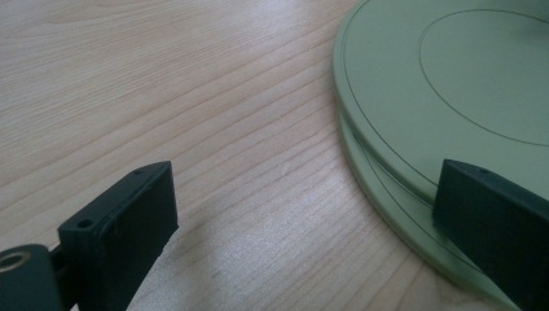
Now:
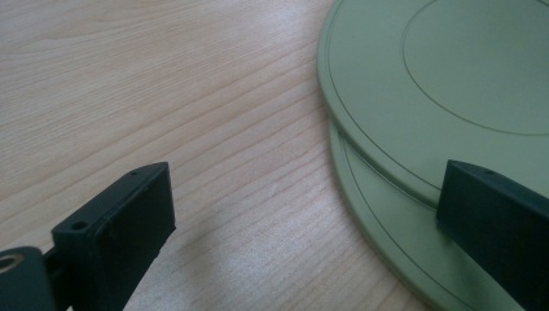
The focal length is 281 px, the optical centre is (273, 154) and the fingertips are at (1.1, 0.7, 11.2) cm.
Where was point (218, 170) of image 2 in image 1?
[231, 151]
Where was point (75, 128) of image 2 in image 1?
[83, 112]
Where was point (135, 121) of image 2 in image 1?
[144, 104]
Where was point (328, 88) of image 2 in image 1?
[341, 82]
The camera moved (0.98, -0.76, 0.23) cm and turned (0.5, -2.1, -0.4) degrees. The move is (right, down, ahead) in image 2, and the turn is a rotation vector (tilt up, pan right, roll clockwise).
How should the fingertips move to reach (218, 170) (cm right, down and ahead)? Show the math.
In image 1: (231, 151)
Lens distortion: small
With the camera's turn undone = (231, 151) rotated by (-0.5, 2.1, 0.4) degrees = (241, 153)
Shift in x = 241 − 218 = 23 px
Pixels from centre = 241 − 273 = -32 px
Depth = (focal length × move right − pixels from centre × move ahead) ÷ shift = (281 × 0.98 − (-32) × 0.23) ÷ 23 = (275.38 − (-7.36)) ÷ 23 = 282.74 ÷ 23 = 12.3 cm
Right of the camera = (x − centre x) × depth ÷ focal length = (218 − 273) × 12.3 ÷ 281 = -2.4 cm
Down from the camera = (y − centre y) × depth ÷ focal length = (170 − 154) × 12.3 ÷ 281 = 0.7 cm
Offset = (right, down, depth) − fingertips = (-2.4, 0.7, 12.3) − (1.1, 0.7, 11.2) = (-3.5, 0.0, 1.1) cm
Between the fingers? maybe
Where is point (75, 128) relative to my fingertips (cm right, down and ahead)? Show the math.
In image 1: (83, 112)
Lens distortion: small
With the camera's turn undone = (83, 112) rotated by (-0.5, 2.1, 0.4) degrees = (98, 114)
Shift in x = 98 − 75 = 23 px
Pixels from centre = 98 − 273 = -175 px
Depth = (focal length × move right − pixels from centre × move ahead) ÷ shift = (281 × 0.98 − (-175) × 0.23) ÷ 23 = (275.38 − (-40.25)) ÷ 23 = 315.63 ÷ 23 = 13.7 cm
Right of the camera = (x − centre x) × depth ÷ focal length = (75 − 273) × 13.7 ÷ 281 = -9.7 cm
Down from the camera = (y − centre y) × depth ÷ focal length = (128 − 154) × 13.7 ÷ 281 = -1.3 cm
Offset = (right, down, depth) − fingertips = (-9.7, -1.3, 13.7) − (1.1, 0.7, 11.2) = (-10.8, -2.0, 2.5) cm
Between the fingers? no
